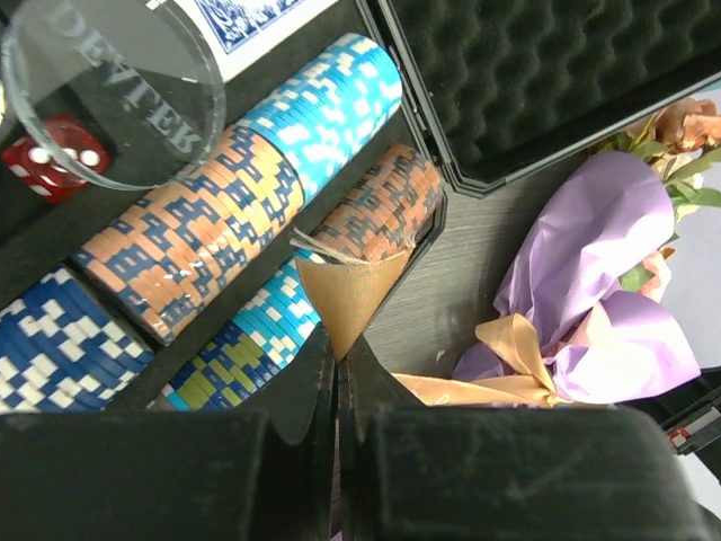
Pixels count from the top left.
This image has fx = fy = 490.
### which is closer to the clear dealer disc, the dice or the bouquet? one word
dice

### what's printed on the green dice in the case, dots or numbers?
dots, but it's red, not green

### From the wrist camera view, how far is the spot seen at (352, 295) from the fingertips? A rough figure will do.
About 45 millimeters.

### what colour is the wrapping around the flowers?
light purple

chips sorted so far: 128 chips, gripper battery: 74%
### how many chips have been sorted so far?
128 chips have been sorted so far.

